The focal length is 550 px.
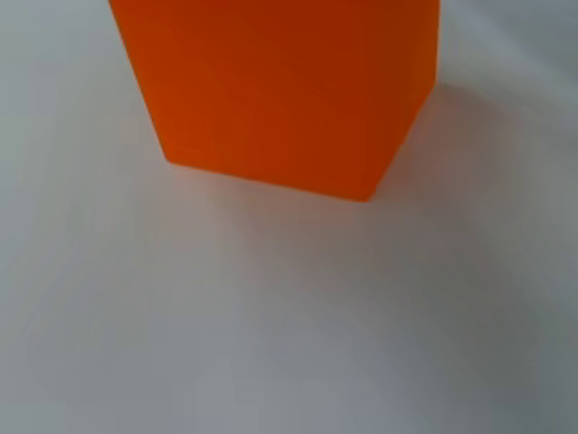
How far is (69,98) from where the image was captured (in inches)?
17.36

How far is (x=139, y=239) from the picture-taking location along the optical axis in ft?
1.017

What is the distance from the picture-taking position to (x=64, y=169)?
37.0cm

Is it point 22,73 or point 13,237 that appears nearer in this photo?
point 13,237

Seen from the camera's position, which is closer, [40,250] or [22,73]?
[40,250]

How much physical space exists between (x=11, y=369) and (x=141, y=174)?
14.4cm

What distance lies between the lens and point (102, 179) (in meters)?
0.355

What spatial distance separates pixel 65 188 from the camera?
35.2cm

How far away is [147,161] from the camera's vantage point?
1.197 feet

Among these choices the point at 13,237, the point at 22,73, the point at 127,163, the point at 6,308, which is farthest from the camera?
the point at 22,73

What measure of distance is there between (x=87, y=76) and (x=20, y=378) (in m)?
0.291

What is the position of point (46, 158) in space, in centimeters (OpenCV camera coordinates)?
(-16.9, -4.0, 38.1)

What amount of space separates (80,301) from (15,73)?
297 millimetres

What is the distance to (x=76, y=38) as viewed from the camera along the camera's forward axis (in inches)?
20.64

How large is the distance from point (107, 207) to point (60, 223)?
28 millimetres

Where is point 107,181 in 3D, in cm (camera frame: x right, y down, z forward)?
(-11.8, -2.2, 35.3)

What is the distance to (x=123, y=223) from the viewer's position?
0.322 meters

